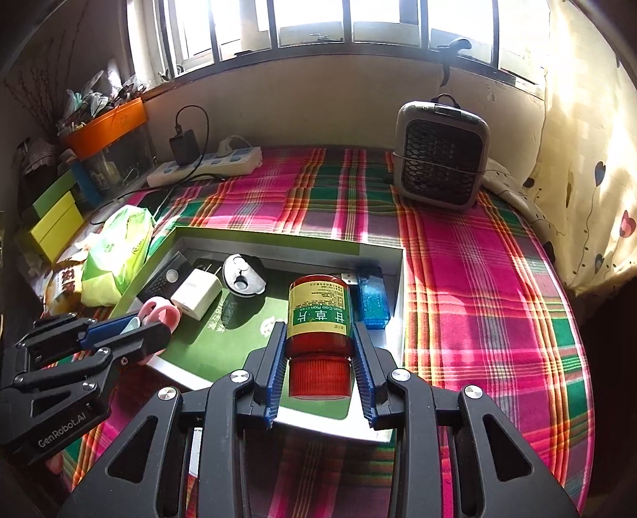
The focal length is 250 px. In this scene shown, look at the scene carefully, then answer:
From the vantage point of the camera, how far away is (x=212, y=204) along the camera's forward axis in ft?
1.075

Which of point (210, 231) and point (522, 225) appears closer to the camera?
point (210, 231)

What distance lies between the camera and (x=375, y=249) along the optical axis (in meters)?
0.199

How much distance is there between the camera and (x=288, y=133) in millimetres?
453

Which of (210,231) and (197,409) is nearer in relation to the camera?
(197,409)

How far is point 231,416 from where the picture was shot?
0.193 ft

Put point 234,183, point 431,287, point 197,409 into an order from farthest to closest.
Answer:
point 234,183 → point 431,287 → point 197,409

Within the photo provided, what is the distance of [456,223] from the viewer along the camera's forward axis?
27.1 cm

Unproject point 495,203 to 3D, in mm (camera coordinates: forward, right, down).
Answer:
(302, 282, -101)

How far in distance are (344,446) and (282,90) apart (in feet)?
1.760

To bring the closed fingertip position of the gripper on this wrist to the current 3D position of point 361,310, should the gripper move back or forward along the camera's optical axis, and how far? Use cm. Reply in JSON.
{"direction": "forward", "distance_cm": 5.3}

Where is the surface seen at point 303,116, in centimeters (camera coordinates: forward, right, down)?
(42.1, -2.6, -29.9)

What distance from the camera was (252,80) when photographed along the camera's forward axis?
1.234 ft

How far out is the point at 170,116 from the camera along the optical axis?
449mm

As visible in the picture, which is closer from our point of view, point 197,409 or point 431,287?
point 197,409

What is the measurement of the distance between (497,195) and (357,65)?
332 millimetres

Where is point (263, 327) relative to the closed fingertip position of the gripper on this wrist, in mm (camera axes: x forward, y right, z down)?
(62, -45, 12)

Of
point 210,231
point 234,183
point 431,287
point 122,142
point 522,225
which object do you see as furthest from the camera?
point 122,142

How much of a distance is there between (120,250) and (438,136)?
1.304 feet

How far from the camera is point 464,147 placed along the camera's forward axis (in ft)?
0.720

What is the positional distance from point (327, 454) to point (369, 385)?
95mm

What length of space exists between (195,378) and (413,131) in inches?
12.96

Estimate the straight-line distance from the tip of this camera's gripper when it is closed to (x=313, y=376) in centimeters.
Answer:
3.9

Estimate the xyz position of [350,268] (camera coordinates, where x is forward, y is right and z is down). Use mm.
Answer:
(218, 30, 1)

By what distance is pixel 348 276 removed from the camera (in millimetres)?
203

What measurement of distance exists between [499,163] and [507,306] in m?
0.360

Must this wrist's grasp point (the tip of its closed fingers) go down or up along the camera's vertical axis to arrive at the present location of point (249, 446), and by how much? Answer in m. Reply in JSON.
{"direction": "down", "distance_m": 0.084}
